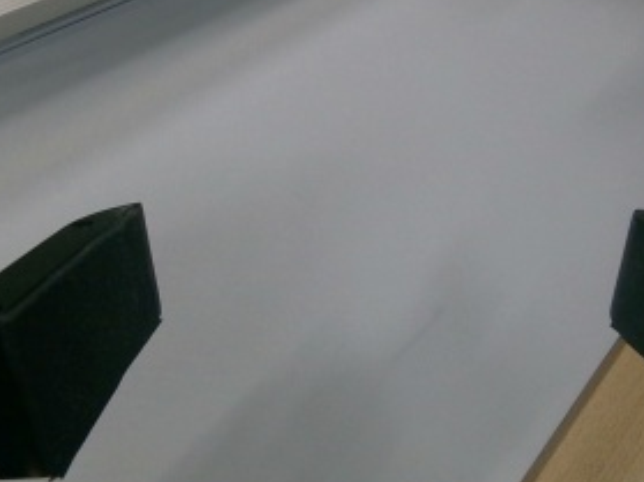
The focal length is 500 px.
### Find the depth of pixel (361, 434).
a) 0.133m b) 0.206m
a

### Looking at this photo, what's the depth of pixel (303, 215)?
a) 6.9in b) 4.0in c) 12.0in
a

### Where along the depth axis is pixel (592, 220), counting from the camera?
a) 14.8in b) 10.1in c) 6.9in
c

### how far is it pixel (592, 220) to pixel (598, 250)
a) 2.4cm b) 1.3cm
b

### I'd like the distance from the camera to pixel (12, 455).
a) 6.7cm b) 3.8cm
a

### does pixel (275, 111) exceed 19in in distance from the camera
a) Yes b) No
b

